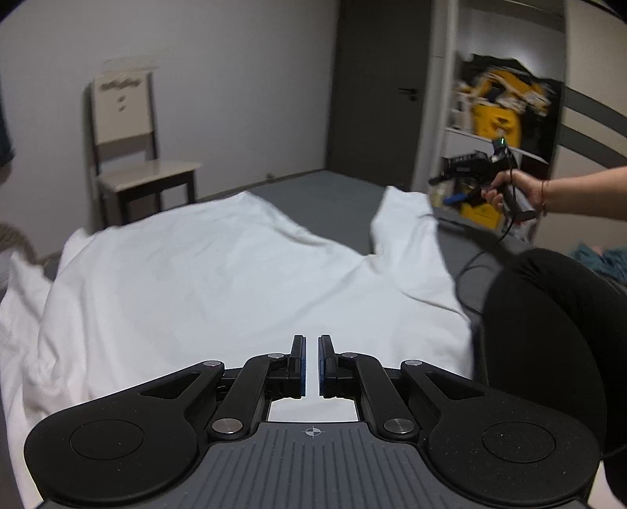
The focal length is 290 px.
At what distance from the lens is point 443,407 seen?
6.5 centimetres

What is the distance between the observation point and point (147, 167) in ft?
3.853

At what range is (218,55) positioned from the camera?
1.425 m

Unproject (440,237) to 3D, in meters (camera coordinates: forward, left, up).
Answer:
(0.502, -0.238, 0.072)

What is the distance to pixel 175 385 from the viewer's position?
0.080 meters

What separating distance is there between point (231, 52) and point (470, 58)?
1710mm

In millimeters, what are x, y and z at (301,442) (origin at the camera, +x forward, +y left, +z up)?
(57, 2, -36)

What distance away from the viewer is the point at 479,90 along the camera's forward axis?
4.742 feet

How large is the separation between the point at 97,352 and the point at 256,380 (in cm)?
22.1

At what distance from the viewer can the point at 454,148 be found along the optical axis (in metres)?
1.638

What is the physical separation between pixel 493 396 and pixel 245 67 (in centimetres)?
221.8

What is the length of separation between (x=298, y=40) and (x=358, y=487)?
2667mm

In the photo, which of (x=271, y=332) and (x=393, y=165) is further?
(x=393, y=165)

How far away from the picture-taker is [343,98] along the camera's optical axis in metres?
2.413

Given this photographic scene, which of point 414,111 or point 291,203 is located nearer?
point 291,203

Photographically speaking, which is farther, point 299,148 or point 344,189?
point 299,148

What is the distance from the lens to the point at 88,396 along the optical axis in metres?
0.172

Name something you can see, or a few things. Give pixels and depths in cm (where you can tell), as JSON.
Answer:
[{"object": "dark door", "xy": [376, 90], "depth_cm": 219.2}, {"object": "grey bed", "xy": [334, 196], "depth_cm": 64.5}, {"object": "shelf", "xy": [471, 145]}, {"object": "chair", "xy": [129, 148], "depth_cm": 125.1}, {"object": "big white garment", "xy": [219, 282], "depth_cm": 32.4}]
